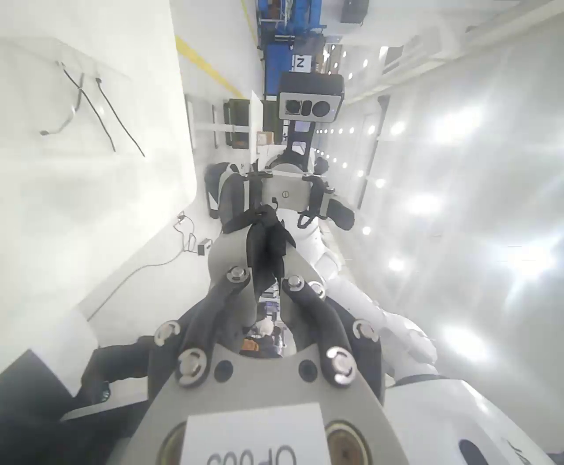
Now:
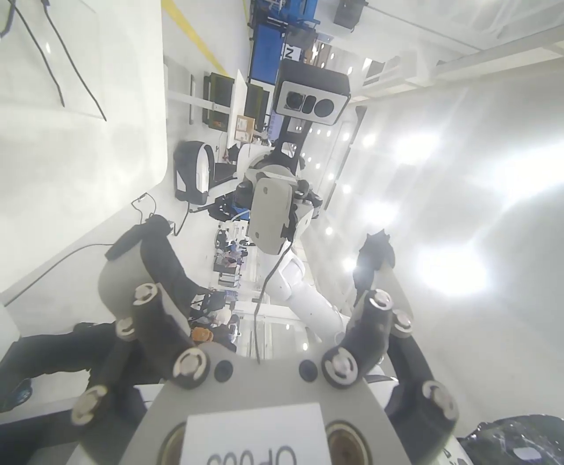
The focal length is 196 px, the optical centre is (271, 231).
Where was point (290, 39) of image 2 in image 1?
[299, 49]
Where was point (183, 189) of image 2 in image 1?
[216, 208]
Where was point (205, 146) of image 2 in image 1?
[231, 165]
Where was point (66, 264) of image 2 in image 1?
[128, 284]
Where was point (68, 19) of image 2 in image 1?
[113, 87]
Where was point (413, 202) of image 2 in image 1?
[462, 185]
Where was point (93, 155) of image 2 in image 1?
[138, 185]
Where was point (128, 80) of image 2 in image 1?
[158, 122]
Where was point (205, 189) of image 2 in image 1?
hidden
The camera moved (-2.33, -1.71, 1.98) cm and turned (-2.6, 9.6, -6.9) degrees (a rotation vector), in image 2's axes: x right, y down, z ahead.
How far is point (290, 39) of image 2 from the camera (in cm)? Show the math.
Match in image 1: (299, 49)
Lens distortion: small
Corrected for the turn = (299, 49) rotated by (2.6, -9.6, 6.9) degrees = (289, 38)
Parallax in x = 289 - 290 = -1 px, too small to triangulate
Estimated depth ≈ 460.8 cm
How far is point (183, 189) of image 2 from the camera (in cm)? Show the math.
Match in image 1: (216, 208)
Lens distortion: small
Corrected for the turn = (216, 208) rotated by (2.6, -9.6, 6.9) degrees = (182, 188)
Parallax in x = 182 - 183 = -1 px, too small to triangulate
Estimated depth ≈ 234.1 cm
